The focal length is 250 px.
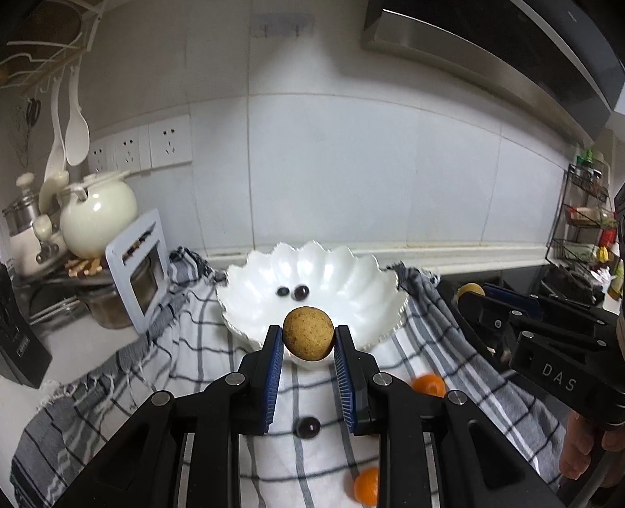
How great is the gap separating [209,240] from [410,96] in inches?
19.90

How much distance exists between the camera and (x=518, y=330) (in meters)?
0.092

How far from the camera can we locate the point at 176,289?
0.412 meters

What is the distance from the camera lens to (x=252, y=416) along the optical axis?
6.0cm

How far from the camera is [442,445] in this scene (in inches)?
1.82

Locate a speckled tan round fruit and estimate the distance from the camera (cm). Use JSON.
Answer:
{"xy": [308, 335], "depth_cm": 11.0}

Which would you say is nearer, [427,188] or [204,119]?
[204,119]

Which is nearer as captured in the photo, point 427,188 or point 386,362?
point 386,362

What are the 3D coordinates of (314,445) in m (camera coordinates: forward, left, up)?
(0.213, -0.003, -0.205)

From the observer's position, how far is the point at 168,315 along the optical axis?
1.170 feet

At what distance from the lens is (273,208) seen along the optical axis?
0.476 metres

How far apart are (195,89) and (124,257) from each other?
0.313 metres

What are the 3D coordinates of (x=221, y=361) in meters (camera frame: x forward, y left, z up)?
(0.310, 0.128, -0.150)

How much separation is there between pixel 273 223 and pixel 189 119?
264 mm

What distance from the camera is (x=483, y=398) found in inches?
9.09

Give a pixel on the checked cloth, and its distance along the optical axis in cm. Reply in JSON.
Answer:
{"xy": [156, 374], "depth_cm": 26.8}

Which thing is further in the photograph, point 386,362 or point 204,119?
point 204,119

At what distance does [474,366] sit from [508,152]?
0.561 metres

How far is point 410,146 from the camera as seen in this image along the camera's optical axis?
449 millimetres

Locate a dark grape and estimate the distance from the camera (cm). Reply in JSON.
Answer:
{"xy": [307, 426], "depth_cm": 21.7}
